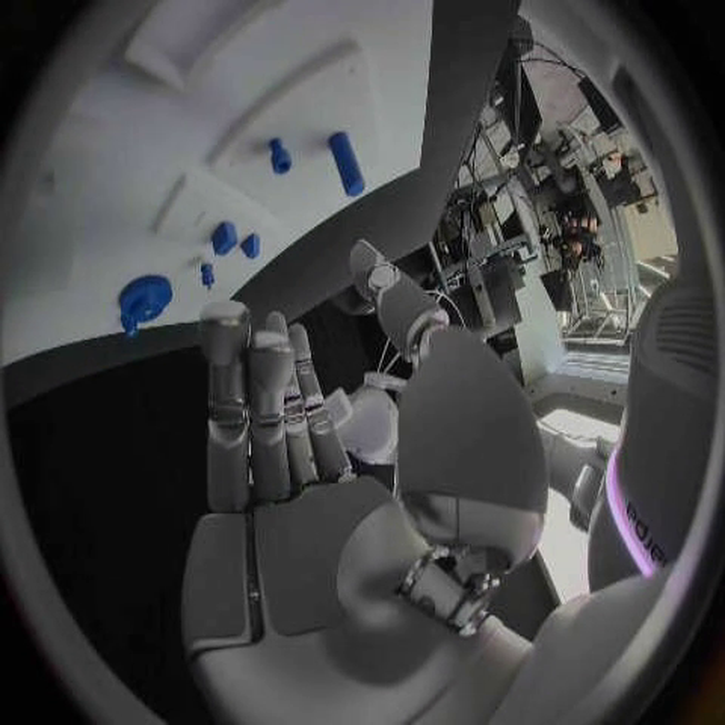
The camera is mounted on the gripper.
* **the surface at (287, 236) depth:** 230 mm.
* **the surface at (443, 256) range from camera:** 1550 mm.
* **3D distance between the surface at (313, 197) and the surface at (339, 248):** 167 mm.
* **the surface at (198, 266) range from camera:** 174 mm.
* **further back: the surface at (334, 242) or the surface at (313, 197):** The surface at (334, 242).
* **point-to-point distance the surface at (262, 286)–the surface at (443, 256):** 1637 mm.
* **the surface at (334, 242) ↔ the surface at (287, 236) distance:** 104 mm.
